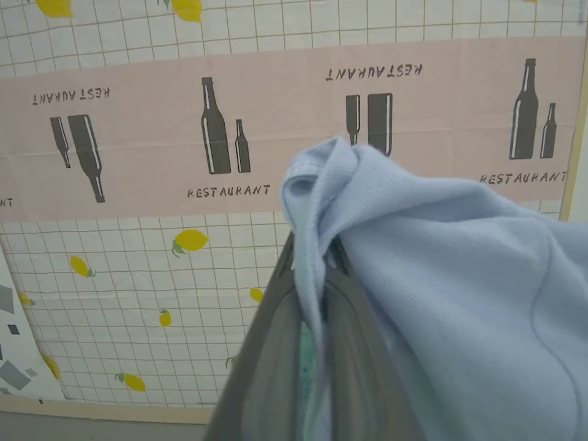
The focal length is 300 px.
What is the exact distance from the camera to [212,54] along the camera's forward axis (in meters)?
0.526

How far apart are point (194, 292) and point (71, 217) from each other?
310mm

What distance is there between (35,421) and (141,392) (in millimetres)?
386

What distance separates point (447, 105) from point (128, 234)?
69.5 cm

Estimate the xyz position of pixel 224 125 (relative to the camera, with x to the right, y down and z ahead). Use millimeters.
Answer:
(-132, -182, 563)

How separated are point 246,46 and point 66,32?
1.113ft

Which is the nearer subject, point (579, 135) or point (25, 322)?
point (579, 135)

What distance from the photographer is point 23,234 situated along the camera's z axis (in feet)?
2.199

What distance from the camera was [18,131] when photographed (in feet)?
1.948

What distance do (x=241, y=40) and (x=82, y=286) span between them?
651 mm

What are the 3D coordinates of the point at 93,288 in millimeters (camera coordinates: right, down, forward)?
(-469, 160, 704)

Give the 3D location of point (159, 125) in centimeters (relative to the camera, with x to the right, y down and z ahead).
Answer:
(-25.9, -18.4, 57.1)

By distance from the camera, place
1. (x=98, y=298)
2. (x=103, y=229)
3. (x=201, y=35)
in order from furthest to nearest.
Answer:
1. (x=98, y=298)
2. (x=103, y=229)
3. (x=201, y=35)

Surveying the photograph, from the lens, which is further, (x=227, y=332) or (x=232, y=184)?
(x=227, y=332)

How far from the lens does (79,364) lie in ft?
2.589

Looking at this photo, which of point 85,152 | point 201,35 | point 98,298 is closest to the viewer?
point 201,35

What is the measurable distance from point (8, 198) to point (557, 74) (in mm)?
1135

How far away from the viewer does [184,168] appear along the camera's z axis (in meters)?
0.596

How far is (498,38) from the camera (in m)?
0.490

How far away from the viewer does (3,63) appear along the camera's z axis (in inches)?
21.76

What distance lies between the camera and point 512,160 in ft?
1.805

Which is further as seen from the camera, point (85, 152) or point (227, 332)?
point (227, 332)

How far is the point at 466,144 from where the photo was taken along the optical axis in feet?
1.796
